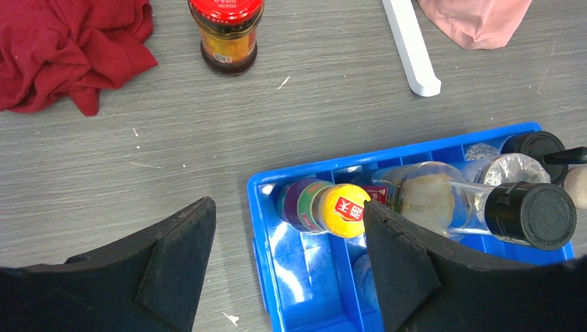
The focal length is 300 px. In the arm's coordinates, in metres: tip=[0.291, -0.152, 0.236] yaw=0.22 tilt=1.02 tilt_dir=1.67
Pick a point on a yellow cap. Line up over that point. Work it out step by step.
Yellow cap: pixel (341, 207)
Where the gripper would land: (262, 205)
Error right in the picture ≈ 0.037 m
Error up in the picture ≈ -0.001 m
Picture right, in the arm's axes = (cos(yaw), sin(yaw)) = (cos(0.22), sin(0.22)) = (0.976, 0.218)
Picture up, in the arm's axes = (-sin(yaw), cos(yaw)) = (-0.218, 0.976)
Move = error right × picture right + error up × picture up = 0.037 × (0.976, 0.218) + (-0.001) × (-0.218, 0.976) = (0.036, 0.007) m
New position = tip + move = (0.291, -0.152) + (0.036, 0.007) = (0.327, -0.145) m
Length of the move = √(0.036² + 0.007²) = 0.037 m
Lined up before the move (within 0.02 m)? 0.037 ≥ 0.02, so no
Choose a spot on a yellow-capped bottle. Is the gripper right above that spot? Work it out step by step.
Yellow-capped bottle: pixel (320, 205)
Where the gripper would land: (262, 205)
Error right in the picture ≈ 0.028 m
Error up in the picture ≈ 0.000 m
Picture right, in the arm's axes = (cos(yaw), sin(yaw)) = (cos(0.22), sin(0.22)) = (0.976, 0.218)
Picture up, in the arm's axes = (-sin(yaw), cos(yaw)) = (-0.218, 0.976)
Move = error right × picture right + error up × picture up = 0.028 × (0.976, 0.218) + 0.000 × (-0.218, 0.976) = (0.027, 0.006) m
New position = tip + move = (0.291, -0.152) + (0.027, 0.006) = (0.318, -0.146) m
Length of the move = √(0.027² + 0.006²) = 0.028 m
Lined up (within 0.02 m)? 0.028 ≥ 0.02, so no
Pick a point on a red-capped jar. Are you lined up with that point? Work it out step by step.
Red-capped jar: pixel (227, 19)
Where the gripper would land: (262, 205)
Error right in the picture ≈ -0.036 m
Error up in the picture ≈ 0.150 m
Picture right, in the arm's axes = (cos(yaw), sin(yaw)) = (cos(0.22), sin(0.22)) = (0.976, 0.218)
Picture up, in the arm's axes = (-sin(yaw), cos(yaw)) = (-0.218, 0.976)
Move = error right × picture right + error up × picture up = -0.036 × (0.976, 0.218) + 0.150 × (-0.218, 0.976) = (-0.068, 0.139) m
New position = tip + move = (0.291, -0.152) + (-0.068, 0.139) = (0.223, -0.013) m
Length of the move = √((-0.068)² + 0.139²) = 0.155 m
Lined up (within 0.02 m)? 0.155 ≥ 0.02, so no
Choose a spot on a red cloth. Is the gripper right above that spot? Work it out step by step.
Red cloth: pixel (74, 53)
Where the gripper would land: (262, 205)
Error right in the picture ≈ -0.177 m
Error up in the picture ≈ 0.141 m
Picture right, in the arm's axes = (cos(yaw), sin(yaw)) = (cos(0.22), sin(0.22)) = (0.976, 0.218)
Picture up, in the arm's axes = (-sin(yaw), cos(yaw)) = (-0.218, 0.976)
Move = error right × picture right + error up × picture up = -0.177 × (0.976, 0.218) + 0.141 × (-0.218, 0.976) = (-0.203, 0.099) m
New position = tip + move = (0.291, -0.152) + (-0.203, 0.099) = (0.088, -0.053) m
Length of the move = √((-0.203)² + 0.099²) = 0.226 m
Lined up (within 0.02 m)? 0.226 ≥ 0.02, so no
